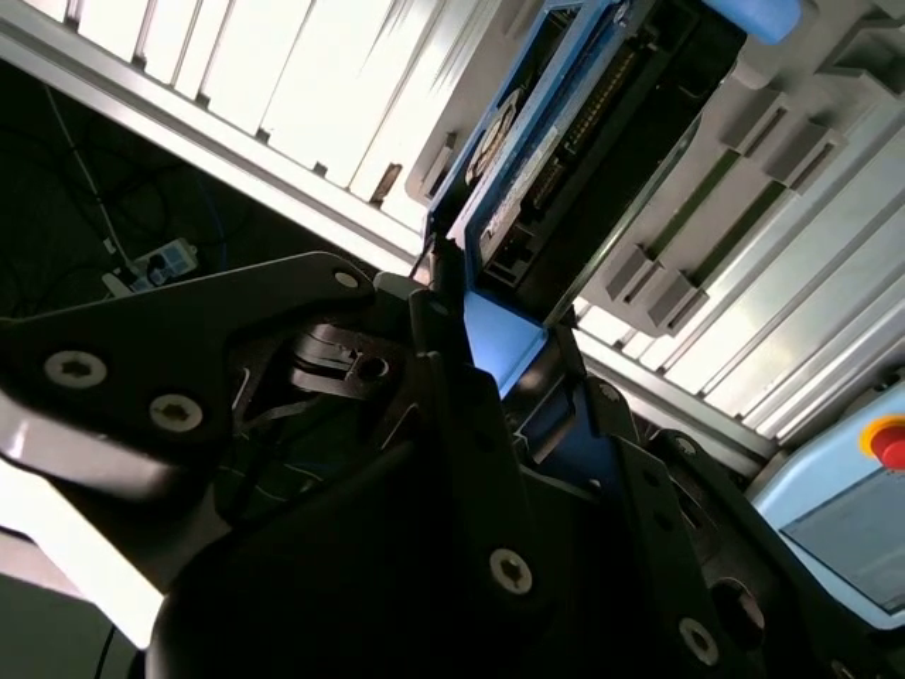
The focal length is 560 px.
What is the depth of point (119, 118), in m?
0.340
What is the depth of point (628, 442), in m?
0.103
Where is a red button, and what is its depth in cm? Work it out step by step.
Location: (887, 444)
Edges: (888, 427), (888, 467)
Span in pixels = 467 − 427 = 40 px
Real span ≈ 2.6 cm
Depth = focal length × real span ÷ span in pixels = 560 × 2.6 ÷ 40 = 36.4 cm
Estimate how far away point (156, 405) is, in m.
0.066
